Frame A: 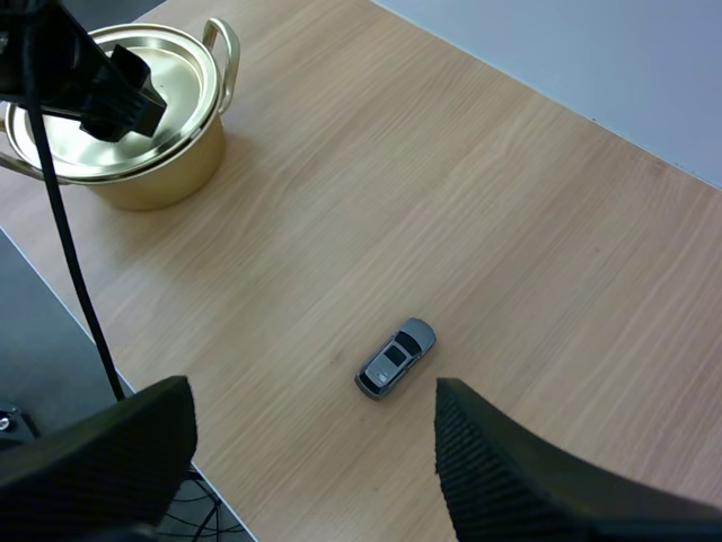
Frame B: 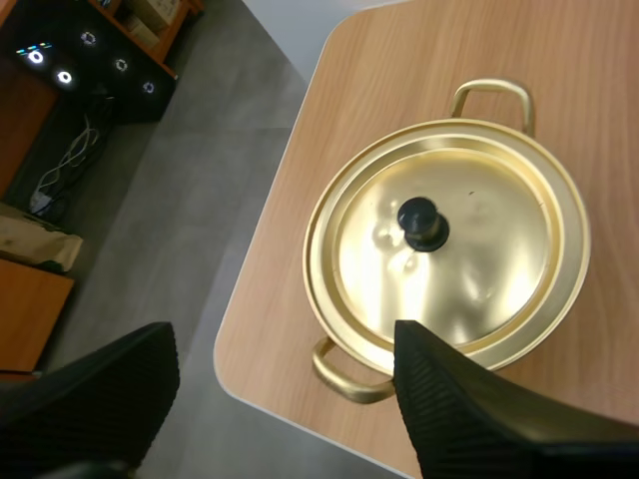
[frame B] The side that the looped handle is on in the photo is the right.
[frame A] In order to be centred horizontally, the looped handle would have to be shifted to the right.
